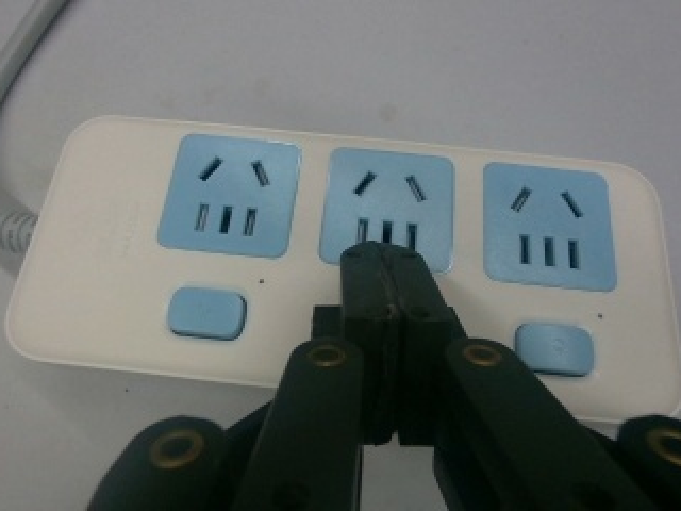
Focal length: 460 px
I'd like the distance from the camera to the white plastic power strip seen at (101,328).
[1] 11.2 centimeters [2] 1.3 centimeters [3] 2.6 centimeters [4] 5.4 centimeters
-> [1] 11.2 centimeters
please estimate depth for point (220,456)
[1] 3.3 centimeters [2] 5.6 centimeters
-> [2] 5.6 centimeters
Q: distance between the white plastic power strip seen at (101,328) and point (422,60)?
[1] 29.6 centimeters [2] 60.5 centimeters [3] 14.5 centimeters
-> [3] 14.5 centimeters
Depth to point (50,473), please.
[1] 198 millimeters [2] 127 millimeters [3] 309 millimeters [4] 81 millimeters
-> [2] 127 millimeters
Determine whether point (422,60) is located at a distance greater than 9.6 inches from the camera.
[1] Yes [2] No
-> [2] No
